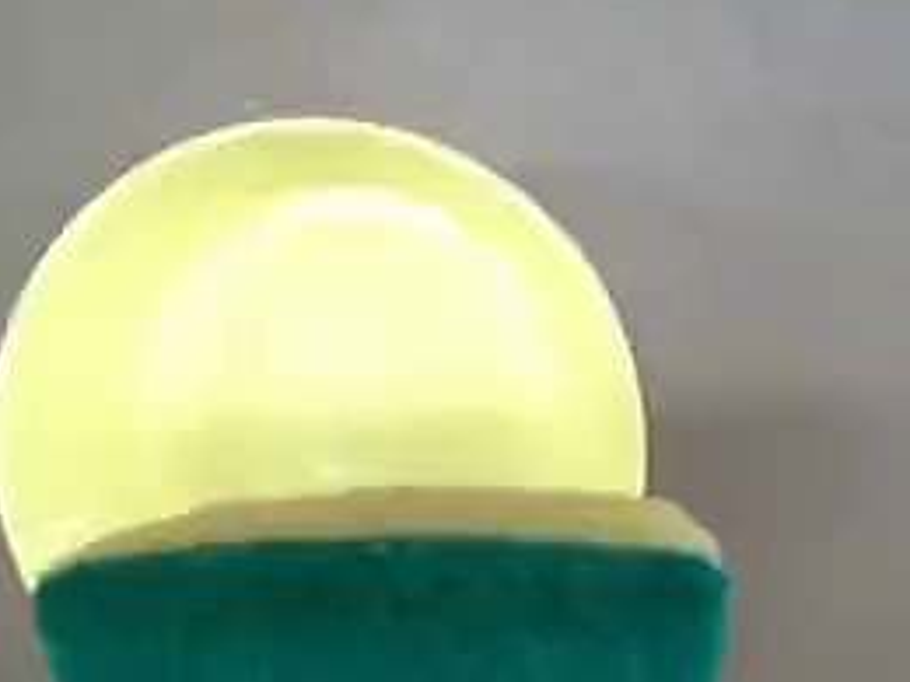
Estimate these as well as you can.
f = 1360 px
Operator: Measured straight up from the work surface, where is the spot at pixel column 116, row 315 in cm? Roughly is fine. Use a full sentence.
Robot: Measured up from the work surface, the spot at pixel column 116, row 315 is at 2 cm.
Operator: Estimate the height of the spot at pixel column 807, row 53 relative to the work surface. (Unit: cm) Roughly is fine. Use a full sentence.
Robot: Measured up from the work surface, the spot at pixel column 807, row 53 is at 0 cm.
